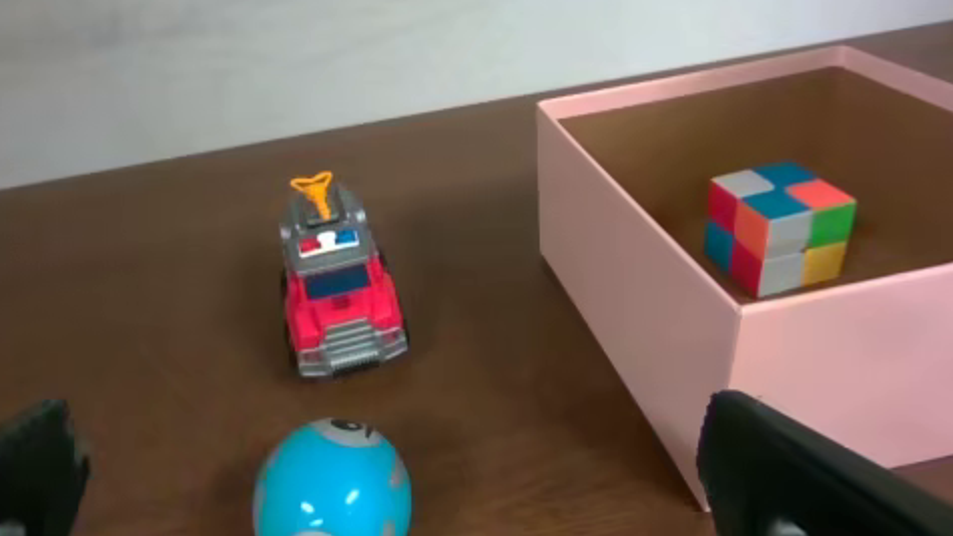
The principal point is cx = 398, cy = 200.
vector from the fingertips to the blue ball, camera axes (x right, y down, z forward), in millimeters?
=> [-20, 68, 131]
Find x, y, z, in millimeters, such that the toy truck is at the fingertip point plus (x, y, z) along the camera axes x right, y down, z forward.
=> [-23, 34, 232]
